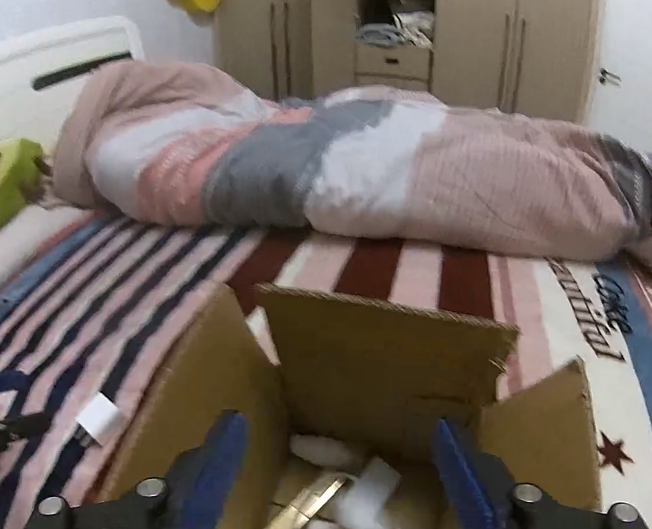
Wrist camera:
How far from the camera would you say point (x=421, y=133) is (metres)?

I'd say 0.566 m.

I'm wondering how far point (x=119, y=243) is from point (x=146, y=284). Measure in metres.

Close to 0.192 m.

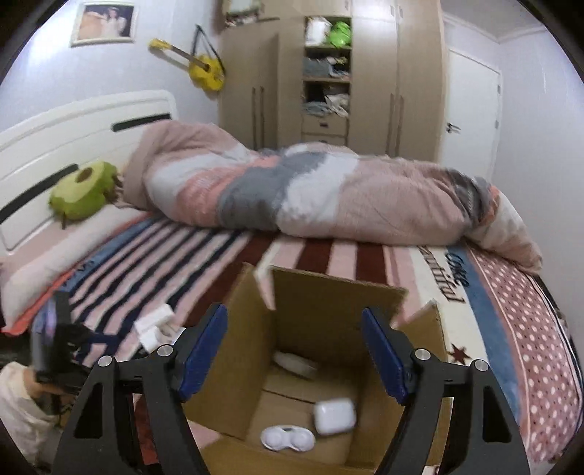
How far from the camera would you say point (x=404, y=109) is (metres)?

I'd say 1.499 m.

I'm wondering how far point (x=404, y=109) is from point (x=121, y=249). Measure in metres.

Close to 2.158 m.

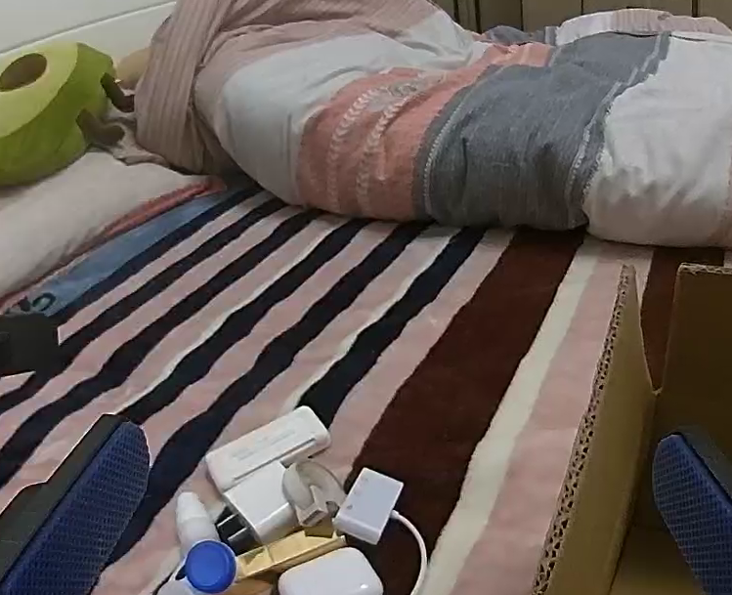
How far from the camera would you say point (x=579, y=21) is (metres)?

I'd say 1.081 m.

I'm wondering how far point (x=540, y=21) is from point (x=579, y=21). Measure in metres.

Close to 0.663 m.

